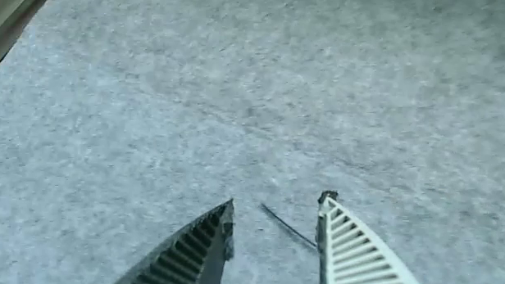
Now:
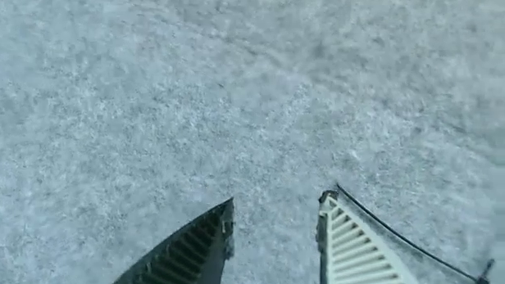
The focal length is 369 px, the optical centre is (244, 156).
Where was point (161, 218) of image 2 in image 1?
[126, 236]
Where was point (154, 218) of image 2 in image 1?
[121, 236]
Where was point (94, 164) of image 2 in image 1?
[77, 196]
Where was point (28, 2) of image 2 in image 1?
[40, 78]
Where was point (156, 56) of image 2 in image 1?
[133, 115]
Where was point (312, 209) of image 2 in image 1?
[242, 223]
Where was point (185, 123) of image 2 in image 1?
[152, 163]
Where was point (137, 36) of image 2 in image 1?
[120, 102]
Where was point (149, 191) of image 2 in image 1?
[119, 215]
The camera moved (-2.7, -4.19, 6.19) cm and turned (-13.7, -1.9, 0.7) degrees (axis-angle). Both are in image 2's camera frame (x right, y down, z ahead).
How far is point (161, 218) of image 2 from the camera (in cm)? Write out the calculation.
In image 1: (126, 236)
Lens distortion: small
Corrected for the turn = (126, 236) rotated by (13.7, 1.9, -0.7) degrees = (142, 148)
Shift in y = 148 - 218 = -70 px
Pixels from centre = 148 - 156 = -8 px
Depth = (focal length * move down - pixels from centre * move ahead) / shift = (369 * (-4.19) - (-8) * 6.19) / (-70) = (-1546.11 - (-49.52)) / (-70) = -1496.59 / (-70) = 21.4 cm
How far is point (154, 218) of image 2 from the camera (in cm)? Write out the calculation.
In image 1: (121, 236)
Lens distortion: small
Corrected for the turn = (121, 236) rotated by (13.7, 1.9, -0.7) degrees = (138, 148)
Shift in y = 148 - 218 = -70 px
Pixels from centre = 148 - 156 = -8 px
Depth = (focal length * move down - pixels from centre * move ahead) / shift = (369 * (-4.19) - (-8) * 6.19) / (-70) = (-1546.11 - (-49.52)) / (-70) = -1496.59 / (-70) = 21.4 cm
